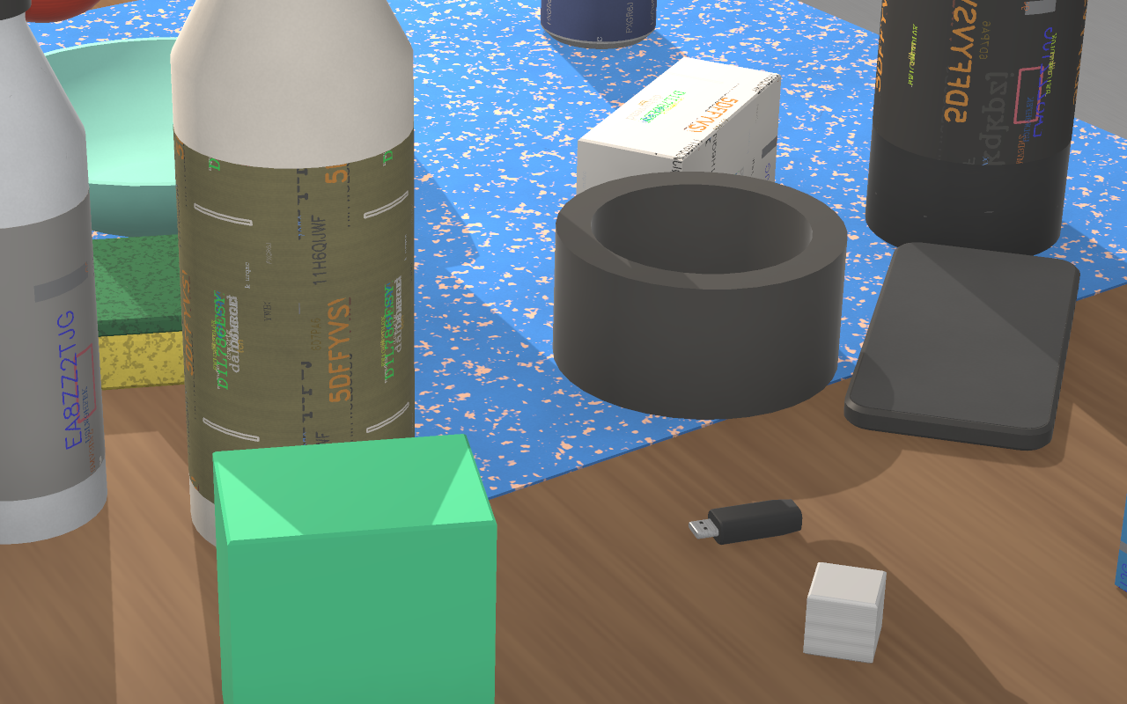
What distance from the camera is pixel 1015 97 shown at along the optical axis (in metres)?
0.98

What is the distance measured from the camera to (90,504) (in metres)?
0.82

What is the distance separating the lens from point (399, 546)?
2.205 ft

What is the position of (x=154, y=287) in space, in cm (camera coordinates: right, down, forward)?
(-14.0, -2.2, 91.0)

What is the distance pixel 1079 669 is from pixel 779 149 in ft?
1.28

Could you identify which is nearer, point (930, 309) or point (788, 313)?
point (788, 313)

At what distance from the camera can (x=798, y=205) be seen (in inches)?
36.71

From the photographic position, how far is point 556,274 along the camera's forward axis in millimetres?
912

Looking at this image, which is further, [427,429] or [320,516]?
[427,429]

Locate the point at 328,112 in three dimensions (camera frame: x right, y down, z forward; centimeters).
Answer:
(-6.5, -6.6, 73.8)

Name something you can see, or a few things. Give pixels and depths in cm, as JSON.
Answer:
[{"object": "phone", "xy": [966, 347], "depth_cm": 92.5}, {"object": "plug", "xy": [749, 522], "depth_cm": 81.7}]

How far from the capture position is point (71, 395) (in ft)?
2.62

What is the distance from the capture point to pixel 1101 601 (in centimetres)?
79.4

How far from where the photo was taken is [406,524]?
0.67 metres

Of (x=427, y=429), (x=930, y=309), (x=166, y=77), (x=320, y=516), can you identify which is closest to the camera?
(x=320, y=516)

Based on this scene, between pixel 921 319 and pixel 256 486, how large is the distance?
0.33m

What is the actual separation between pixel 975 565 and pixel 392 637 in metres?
0.21

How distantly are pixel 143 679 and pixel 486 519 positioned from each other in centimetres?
13.0
